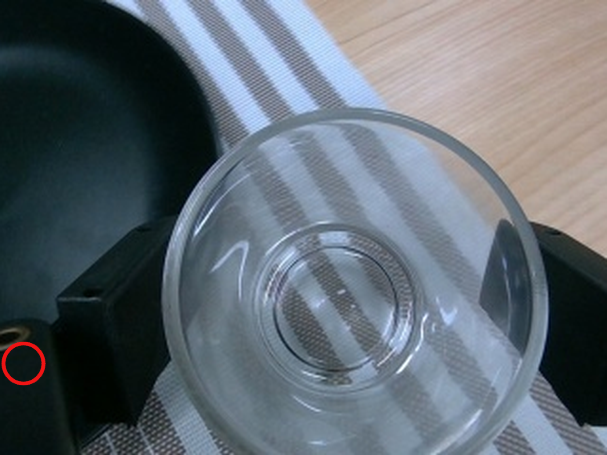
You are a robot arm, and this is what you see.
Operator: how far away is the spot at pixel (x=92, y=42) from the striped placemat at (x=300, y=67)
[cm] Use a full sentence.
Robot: The vector from the striped placemat at (x=300, y=67) to the spot at pixel (x=92, y=42) has a length of 9.7 centimeters.
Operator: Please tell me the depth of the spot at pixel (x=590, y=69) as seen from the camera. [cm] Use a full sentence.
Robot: Measured from the camera, the spot at pixel (x=590, y=69) is 19.1 centimeters away.
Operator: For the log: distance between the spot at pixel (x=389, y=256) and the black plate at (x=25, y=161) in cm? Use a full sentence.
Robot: Taking depth into account, the spot at pixel (x=389, y=256) and the black plate at (x=25, y=161) are 16.5 centimeters apart.
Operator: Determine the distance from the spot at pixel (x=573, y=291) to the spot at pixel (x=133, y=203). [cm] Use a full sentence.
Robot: The actual distance between the spot at pixel (x=573, y=291) and the spot at pixel (x=133, y=203) is close to 16.1 centimeters.
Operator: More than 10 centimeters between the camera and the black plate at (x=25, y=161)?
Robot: yes
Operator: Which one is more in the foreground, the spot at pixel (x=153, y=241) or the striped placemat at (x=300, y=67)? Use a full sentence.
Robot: Comparing the spot at pixel (x=153, y=241) with the striped placemat at (x=300, y=67), the nearer to the camera is the spot at pixel (x=153, y=241).
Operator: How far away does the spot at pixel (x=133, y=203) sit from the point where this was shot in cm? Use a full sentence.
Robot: The camera is separated from the spot at pixel (x=133, y=203) by 17.7 centimeters.
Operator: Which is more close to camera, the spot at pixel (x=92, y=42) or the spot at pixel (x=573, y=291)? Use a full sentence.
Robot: Between the spot at pixel (x=573, y=291) and the spot at pixel (x=92, y=42), the nearer to the camera turns out to be the spot at pixel (x=573, y=291).
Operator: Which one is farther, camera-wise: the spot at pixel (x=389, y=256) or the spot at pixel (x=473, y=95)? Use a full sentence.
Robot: Of the spot at pixel (x=389, y=256) and the spot at pixel (x=473, y=95), the one sitting further away is the spot at pixel (x=473, y=95).
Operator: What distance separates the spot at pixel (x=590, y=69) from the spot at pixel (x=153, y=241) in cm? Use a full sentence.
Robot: A straight line from the spot at pixel (x=590, y=69) to the spot at pixel (x=153, y=241) would be 21.2 centimeters long.
